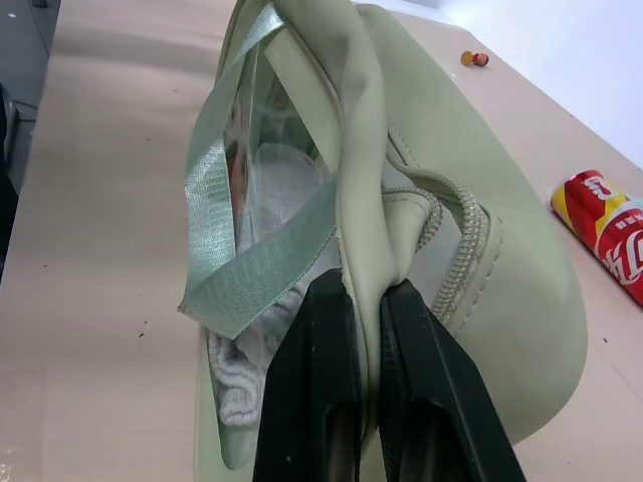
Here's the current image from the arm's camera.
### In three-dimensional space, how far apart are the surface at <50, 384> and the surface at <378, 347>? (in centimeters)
17.8 cm

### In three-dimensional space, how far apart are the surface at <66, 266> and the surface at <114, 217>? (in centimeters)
4.6 cm

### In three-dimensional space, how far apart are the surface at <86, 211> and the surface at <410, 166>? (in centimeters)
22.6 cm

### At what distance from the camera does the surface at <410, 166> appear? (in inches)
4.4 in

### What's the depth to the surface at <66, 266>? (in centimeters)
22.5 cm

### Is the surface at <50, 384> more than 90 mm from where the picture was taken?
yes

